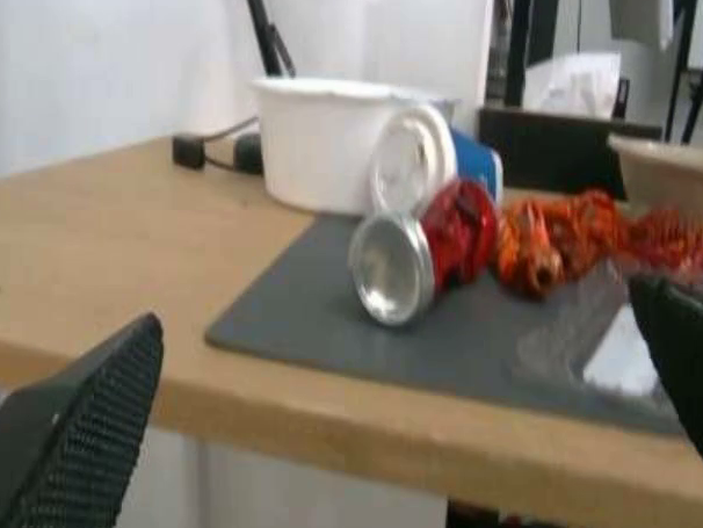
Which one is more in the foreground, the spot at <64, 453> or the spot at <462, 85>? The spot at <64, 453> is closest.
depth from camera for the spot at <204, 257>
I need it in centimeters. About 40.9 cm.
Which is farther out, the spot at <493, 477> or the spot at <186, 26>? I'd go with the spot at <186, 26>.
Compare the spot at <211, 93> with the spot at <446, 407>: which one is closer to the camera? Closer: the spot at <446, 407>
